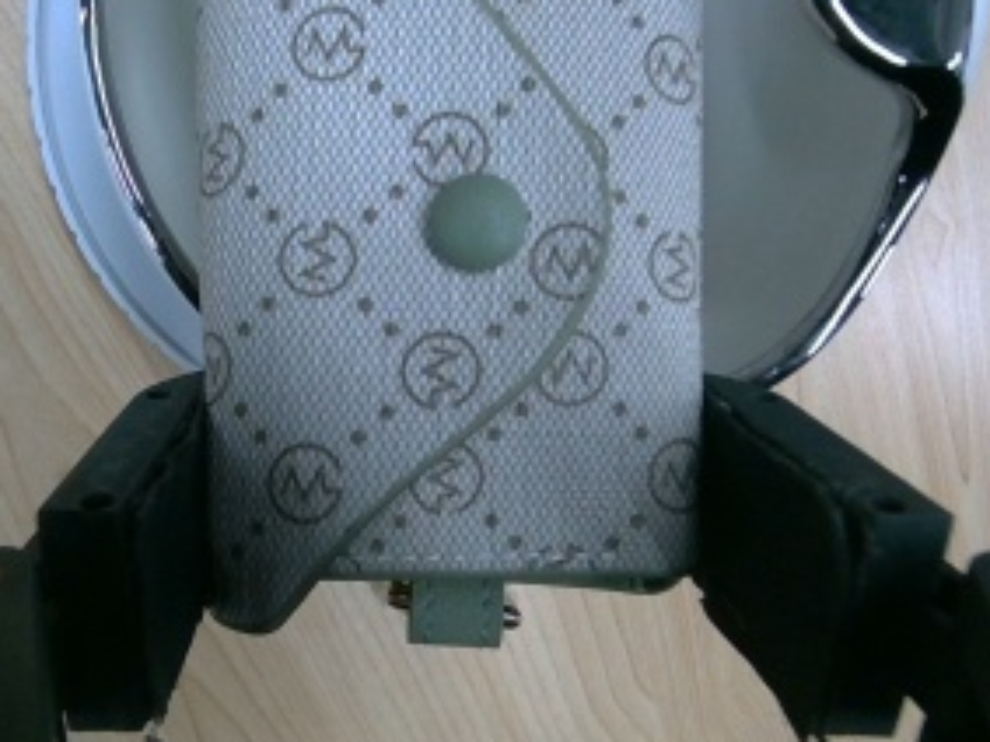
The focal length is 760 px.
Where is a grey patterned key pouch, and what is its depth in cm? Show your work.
Location: (449, 99)
Edges: (204, 299), (697, 299)
Size in pixels = 697 - 204 = 493 px
Actual size ≈ 5.4 cm
Distance = focal length · actual size / size in pixels = 760 · 5.4 / 493 = 8.3 cm
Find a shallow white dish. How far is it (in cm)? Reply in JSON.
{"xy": [830, 99], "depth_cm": 11.3}
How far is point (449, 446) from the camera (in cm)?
8.2
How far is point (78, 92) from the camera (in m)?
0.16
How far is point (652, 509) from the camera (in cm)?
8.5
